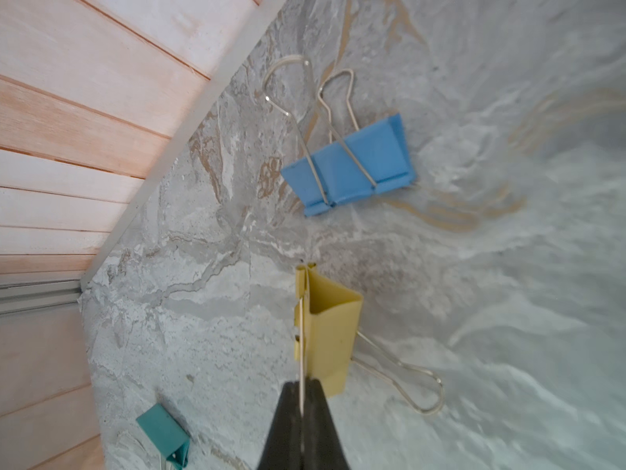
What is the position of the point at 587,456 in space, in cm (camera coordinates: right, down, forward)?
(8.1, 6.1, 8.0)

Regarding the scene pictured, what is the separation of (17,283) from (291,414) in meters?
0.458

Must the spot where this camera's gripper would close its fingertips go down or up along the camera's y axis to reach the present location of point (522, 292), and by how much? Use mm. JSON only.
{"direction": "up", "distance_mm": 35}

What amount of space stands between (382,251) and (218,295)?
0.388 ft

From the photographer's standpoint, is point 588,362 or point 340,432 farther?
point 340,432

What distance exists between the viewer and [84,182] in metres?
0.239

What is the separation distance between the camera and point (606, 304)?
78mm

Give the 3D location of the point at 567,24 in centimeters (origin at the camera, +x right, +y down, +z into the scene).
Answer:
(7.4, -5.7, 8.2)

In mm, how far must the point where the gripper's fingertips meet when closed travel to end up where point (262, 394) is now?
75

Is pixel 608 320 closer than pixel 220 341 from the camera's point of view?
Yes

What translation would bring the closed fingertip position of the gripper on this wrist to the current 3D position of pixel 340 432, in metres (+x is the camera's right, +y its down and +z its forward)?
(0.017, 0.037, 0.032)

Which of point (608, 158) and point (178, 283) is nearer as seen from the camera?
point (608, 158)

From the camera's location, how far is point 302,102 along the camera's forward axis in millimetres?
135

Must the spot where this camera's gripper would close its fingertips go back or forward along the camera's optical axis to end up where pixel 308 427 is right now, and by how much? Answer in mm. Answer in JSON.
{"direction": "back", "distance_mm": 25}

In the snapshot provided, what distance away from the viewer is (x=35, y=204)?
0.777 ft

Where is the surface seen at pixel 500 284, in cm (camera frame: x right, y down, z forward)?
(6.3, 1.6, 9.1)

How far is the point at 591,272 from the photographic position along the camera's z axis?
79 mm

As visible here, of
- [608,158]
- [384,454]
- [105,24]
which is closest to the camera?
[608,158]

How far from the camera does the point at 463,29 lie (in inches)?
3.77

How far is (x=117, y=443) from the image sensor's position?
0.287 metres

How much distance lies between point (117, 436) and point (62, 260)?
214mm

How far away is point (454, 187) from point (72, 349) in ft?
1.796

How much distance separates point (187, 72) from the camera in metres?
0.192

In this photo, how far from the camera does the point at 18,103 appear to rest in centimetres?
16.6

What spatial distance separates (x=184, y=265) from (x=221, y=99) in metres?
0.116

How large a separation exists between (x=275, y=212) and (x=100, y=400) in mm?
364

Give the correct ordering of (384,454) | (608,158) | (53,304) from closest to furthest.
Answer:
(608,158)
(384,454)
(53,304)
